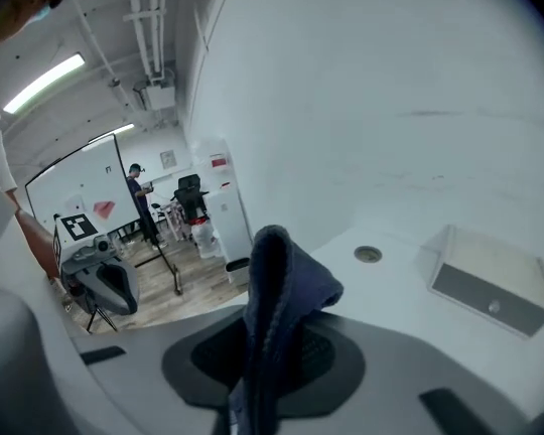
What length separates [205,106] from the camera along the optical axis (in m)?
1.392

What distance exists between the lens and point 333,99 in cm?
38.3

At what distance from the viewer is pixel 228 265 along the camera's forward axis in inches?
52.58

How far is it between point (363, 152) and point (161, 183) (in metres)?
4.709

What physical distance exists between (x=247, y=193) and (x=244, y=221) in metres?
0.309

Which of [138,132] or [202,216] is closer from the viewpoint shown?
[202,216]

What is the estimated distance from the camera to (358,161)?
0.400m

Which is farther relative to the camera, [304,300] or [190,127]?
[190,127]

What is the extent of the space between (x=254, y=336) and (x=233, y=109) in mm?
1195

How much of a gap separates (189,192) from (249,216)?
1.163m

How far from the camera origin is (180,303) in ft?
3.763

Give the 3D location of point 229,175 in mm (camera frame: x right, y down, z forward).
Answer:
(-369, -367, 1284)

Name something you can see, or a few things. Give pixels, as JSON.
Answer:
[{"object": "cloth", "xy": [280, 277]}]

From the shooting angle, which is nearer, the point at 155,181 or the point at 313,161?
the point at 313,161

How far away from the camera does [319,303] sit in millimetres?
87

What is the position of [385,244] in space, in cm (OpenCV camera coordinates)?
(29.4, 6.5, 34.2)

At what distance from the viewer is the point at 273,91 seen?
1.864ft

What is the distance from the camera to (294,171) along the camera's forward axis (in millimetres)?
652
